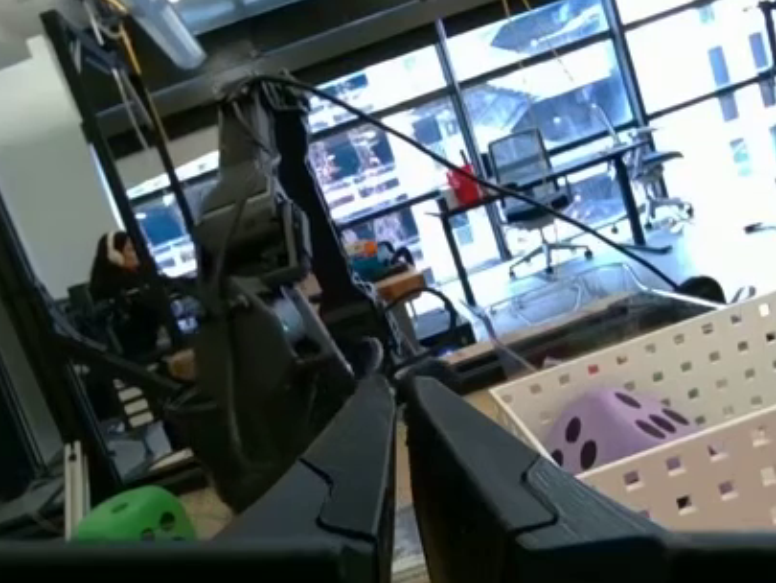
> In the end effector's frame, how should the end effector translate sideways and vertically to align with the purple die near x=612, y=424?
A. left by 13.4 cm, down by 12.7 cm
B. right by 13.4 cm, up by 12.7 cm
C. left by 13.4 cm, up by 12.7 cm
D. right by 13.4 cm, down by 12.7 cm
D. right by 13.4 cm, down by 12.7 cm
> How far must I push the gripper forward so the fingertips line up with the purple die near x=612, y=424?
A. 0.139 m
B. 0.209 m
B. 0.209 m
